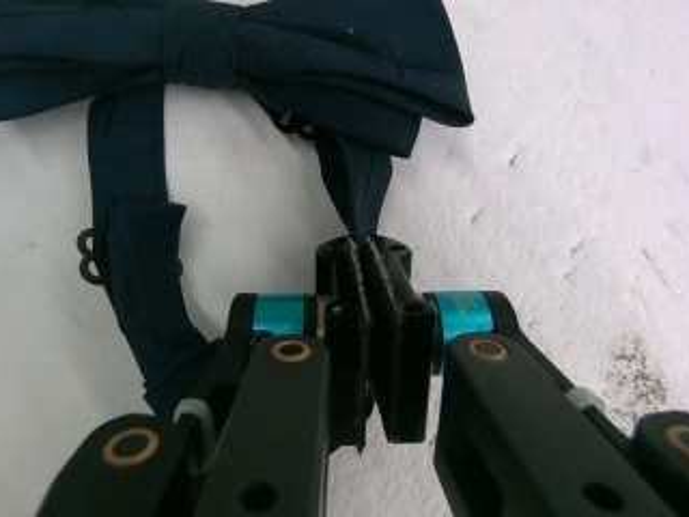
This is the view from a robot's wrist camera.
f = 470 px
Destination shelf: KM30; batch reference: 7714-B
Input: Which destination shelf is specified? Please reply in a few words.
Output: Shelf KM30
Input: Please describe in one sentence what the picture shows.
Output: A black gripper with teal accents is holding the strap of a dark navy bow tie that lies on a white, slightly marked surface.
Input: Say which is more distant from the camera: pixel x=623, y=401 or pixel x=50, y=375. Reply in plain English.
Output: Between pixel x=623, y=401 and pixel x=50, y=375, the object deeper in the scene is pixel x=623, y=401.
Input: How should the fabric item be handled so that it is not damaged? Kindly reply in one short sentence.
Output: It should be held gently and moved slowly to avoid pulling or creasing the fabric.
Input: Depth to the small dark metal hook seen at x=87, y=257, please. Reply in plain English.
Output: Measured from the camera, the small dark metal hook seen at x=87, y=257 is 10.6 cm away.
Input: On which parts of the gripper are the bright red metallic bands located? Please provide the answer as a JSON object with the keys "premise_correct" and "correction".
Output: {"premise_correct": false, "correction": "The metallic bands on the gripper are teal rather than red; there is one on each side, beside the jaws."}
